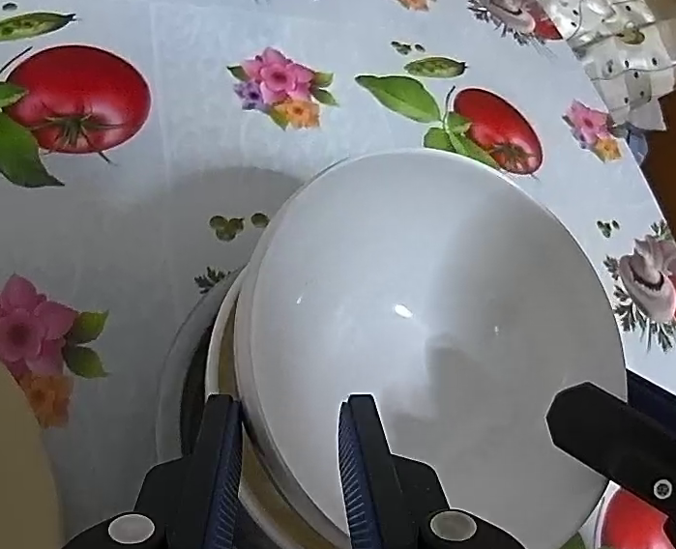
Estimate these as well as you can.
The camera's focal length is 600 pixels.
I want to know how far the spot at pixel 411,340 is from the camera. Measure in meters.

approx. 0.181 m

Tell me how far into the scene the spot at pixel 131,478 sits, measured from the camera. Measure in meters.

approx. 0.183 m

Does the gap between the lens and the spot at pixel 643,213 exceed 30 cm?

yes

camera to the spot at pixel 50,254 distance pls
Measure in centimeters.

approx. 20.4 cm

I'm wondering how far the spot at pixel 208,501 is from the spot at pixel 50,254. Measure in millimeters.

approx. 153 mm

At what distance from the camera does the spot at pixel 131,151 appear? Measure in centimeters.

approx. 23.9 cm

